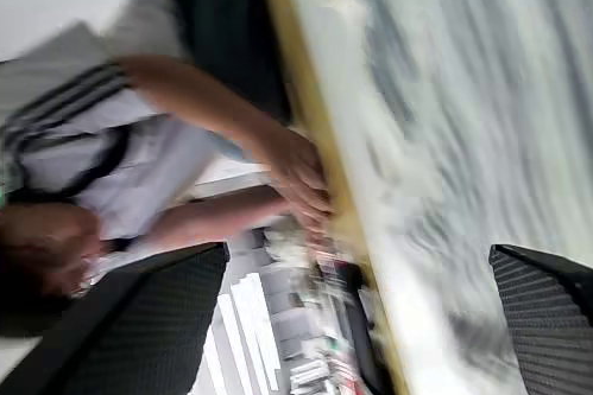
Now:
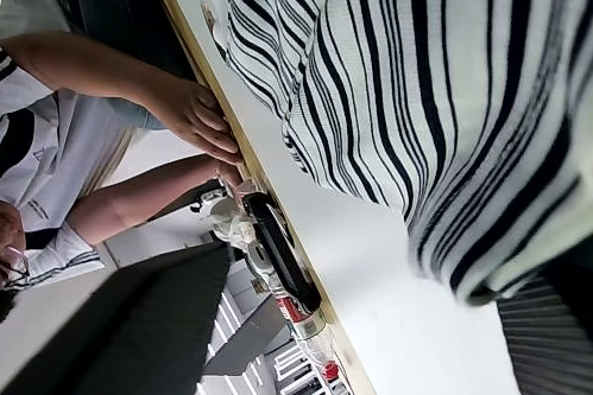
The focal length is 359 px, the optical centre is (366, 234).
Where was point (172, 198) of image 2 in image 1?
[244, 225]
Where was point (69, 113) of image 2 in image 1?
[164, 133]
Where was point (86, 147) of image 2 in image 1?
[174, 164]
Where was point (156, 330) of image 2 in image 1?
on the gripper
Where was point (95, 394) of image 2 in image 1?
on the gripper
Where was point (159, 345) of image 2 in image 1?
on the gripper
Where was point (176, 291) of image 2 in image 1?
on the gripper
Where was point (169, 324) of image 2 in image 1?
on the gripper
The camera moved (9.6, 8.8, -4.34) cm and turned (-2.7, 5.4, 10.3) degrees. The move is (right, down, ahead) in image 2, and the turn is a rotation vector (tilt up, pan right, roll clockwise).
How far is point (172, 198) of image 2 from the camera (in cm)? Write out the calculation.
Match in image 1: (244, 225)
Lens distortion: small
Without the rotation = (244, 225) rotated by (2.7, -5.4, -10.3) degrees = (204, 233)
Parallax in y = 233 - 198 = 35 px
Pixels from centre = 233 - 234 = -1 px
Depth = (focal length * move down - pixels from centre * move ahead) / parallax = (359 * 8.8 - (-1) * (-4.34)) / 35 = (3159.2 - 4.34) / 35 = 3154.86 / 35 = 90.1 cm
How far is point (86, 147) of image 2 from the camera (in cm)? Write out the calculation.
Match in image 1: (174, 164)
Lens distortion: small
Without the rotation = (174, 164) rotated by (2.7, -5.4, -10.3) degrees = (114, 183)
Parallax in y = 183 - 147 = 36 px
Pixels from centre = 183 - 234 = -51 px
Depth = (focal length * move down - pixels from centre * move ahead) / parallax = (359 * 8.8 - (-51) * (-4.34)) / 36 = (3159.2 - 221.34) / 36 = 2937.86 / 36 = 81.6 cm
